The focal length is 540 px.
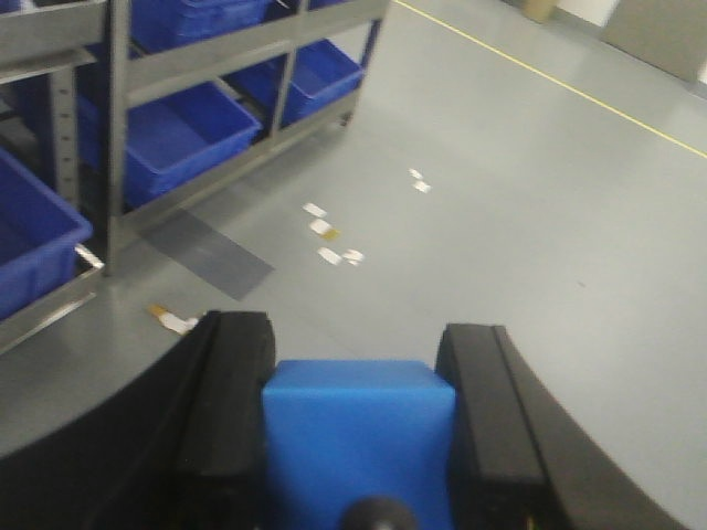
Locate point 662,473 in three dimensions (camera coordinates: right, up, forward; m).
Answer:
(0.784, -0.566, 1.338)

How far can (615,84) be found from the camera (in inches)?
137.11

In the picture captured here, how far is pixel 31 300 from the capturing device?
0.974 metres

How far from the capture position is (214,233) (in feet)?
5.043

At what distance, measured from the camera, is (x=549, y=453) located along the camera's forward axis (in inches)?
3.16

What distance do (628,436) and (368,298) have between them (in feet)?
2.438

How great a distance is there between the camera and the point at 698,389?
5.230 feet

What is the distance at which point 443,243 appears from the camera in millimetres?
1789

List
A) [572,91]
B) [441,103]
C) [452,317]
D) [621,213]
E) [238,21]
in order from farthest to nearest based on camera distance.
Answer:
[572,91]
[441,103]
[621,213]
[452,317]
[238,21]

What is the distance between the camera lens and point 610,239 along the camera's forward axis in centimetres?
207.7

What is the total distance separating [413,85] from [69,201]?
6.348 ft

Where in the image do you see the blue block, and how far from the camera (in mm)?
(359, 443), 98 mm

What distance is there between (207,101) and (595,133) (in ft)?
6.909

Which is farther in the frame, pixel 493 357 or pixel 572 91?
pixel 572 91

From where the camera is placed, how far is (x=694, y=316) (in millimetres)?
1853

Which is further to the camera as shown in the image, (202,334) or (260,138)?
(260,138)

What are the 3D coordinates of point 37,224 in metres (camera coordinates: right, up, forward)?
(-0.558, 0.030, 1.014)

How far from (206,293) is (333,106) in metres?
0.871
